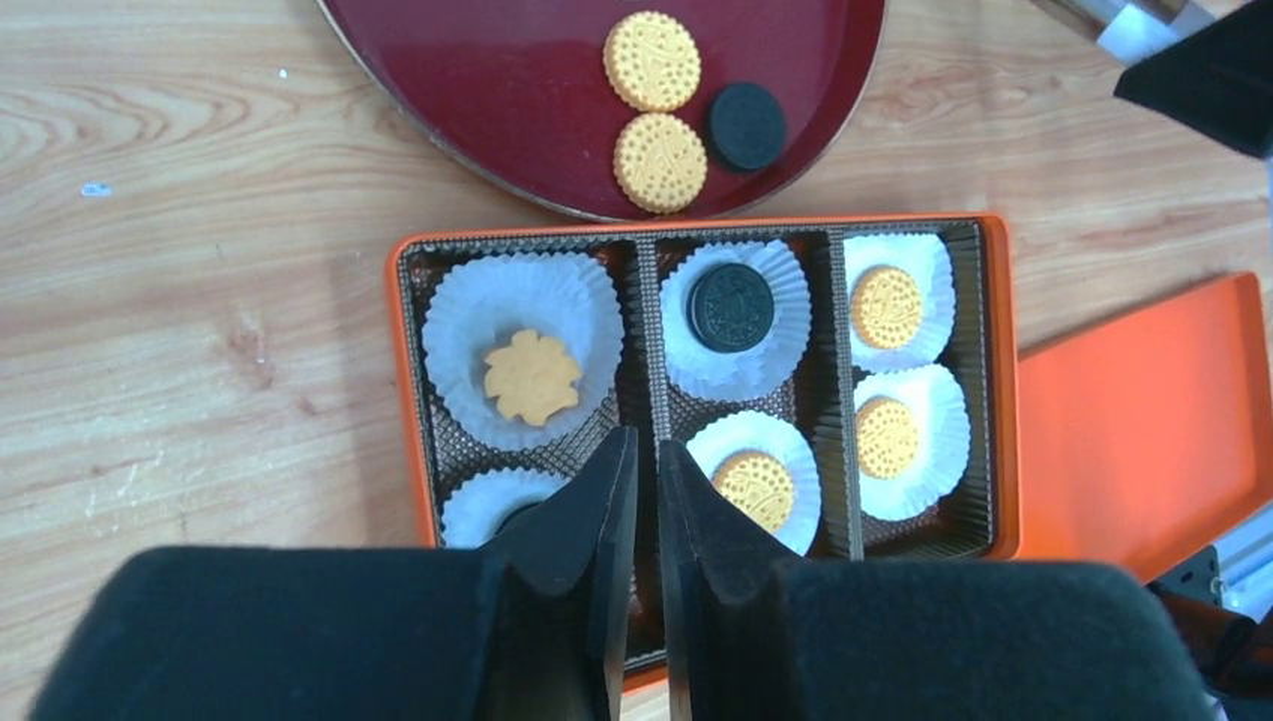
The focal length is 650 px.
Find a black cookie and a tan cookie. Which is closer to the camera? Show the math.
Black cookie: pixel (731, 296), depth ≈ 33.0 cm
Tan cookie: pixel (886, 307), depth ≈ 37.7 cm
Comparison: 33.0 < 37.7
Closer: black cookie
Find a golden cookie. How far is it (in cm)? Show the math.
Location: (532, 371)
Endpoints: (497, 404), (567, 354)
Span in pixels = √((567 - 497)² + (404 - 354)²) = 86 px
Real span ≈ 3.8 cm
Distance = focal length · real span / span in pixels = 650 · 3.8 / 86 = 28.7 cm
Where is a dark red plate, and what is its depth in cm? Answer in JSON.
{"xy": [484, 63], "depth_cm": 29.4}
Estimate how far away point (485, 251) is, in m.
0.270
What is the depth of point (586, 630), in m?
0.066
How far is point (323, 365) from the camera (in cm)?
27.7
